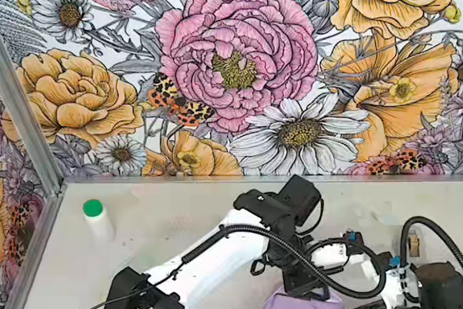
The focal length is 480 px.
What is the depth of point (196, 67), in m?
1.051
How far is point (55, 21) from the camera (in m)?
0.964
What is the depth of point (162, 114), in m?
1.140
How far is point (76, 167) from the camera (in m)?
1.267
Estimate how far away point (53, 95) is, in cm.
109.9
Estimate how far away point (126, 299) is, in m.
0.547
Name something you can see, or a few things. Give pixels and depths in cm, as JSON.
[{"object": "white bottle green cap", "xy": [96, 217], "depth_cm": 105.5}]
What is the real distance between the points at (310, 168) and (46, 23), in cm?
68.4
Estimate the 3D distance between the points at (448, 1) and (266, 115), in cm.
44.4
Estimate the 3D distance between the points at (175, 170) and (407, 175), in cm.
61.1
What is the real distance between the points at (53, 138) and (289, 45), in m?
0.621
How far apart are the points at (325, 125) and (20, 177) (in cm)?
73.4
